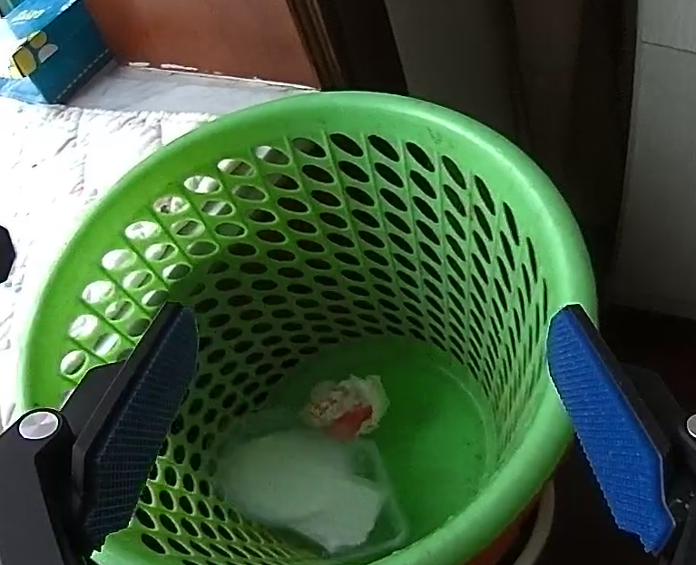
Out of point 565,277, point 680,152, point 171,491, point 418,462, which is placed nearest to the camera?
point 565,277

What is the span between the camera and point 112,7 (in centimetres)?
47.4

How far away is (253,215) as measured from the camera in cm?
36.0

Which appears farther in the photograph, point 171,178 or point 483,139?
point 171,178

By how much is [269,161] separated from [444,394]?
0.747 ft

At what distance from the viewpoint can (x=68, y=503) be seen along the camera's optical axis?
7.1 centimetres

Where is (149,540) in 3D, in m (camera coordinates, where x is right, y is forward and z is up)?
(-0.087, 0.220, -0.119)

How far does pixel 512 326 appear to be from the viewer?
1.004ft

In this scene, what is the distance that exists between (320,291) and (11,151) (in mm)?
377

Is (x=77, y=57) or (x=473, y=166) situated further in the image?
(x=77, y=57)

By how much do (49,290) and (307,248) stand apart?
17.9 cm

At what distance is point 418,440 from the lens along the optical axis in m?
0.413

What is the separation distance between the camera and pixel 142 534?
217 mm

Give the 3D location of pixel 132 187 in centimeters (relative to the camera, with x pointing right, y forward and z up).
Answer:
(-12.6, 30.6, 5.1)

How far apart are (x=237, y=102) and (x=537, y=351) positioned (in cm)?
31.8

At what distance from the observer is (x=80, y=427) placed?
8.2 centimetres

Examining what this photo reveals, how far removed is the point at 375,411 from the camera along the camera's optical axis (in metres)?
0.419
